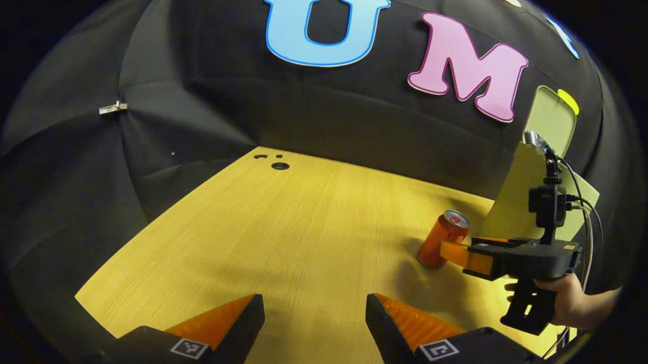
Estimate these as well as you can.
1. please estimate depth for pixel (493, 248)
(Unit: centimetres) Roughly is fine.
approximately 21 cm
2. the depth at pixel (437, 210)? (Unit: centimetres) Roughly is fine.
approximately 55 cm
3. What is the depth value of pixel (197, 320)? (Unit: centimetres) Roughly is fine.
approximately 9 cm
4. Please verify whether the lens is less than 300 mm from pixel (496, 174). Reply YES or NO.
NO
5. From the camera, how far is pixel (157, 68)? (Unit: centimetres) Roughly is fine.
approximately 45 cm
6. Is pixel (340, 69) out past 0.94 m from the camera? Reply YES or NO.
NO
